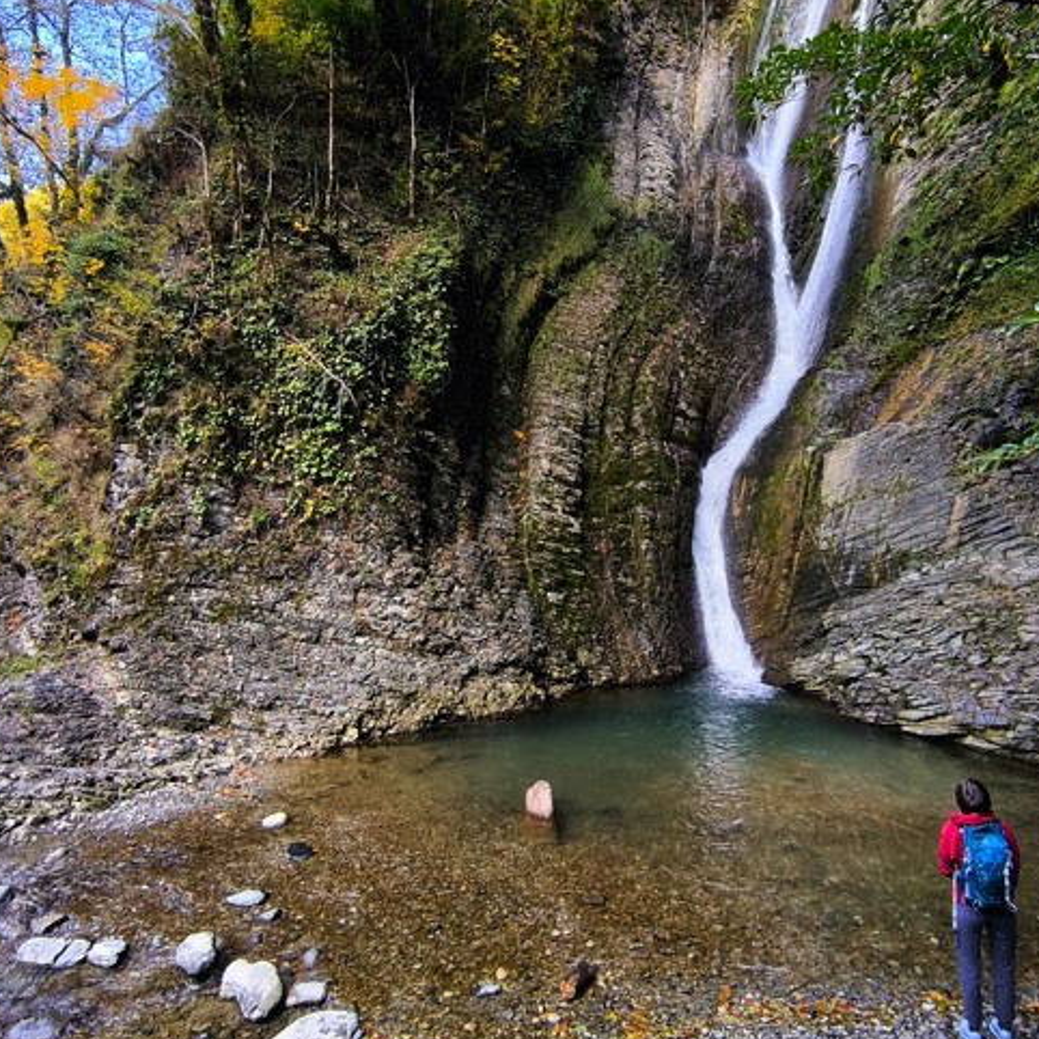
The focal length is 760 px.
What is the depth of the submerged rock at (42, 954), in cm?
464.1
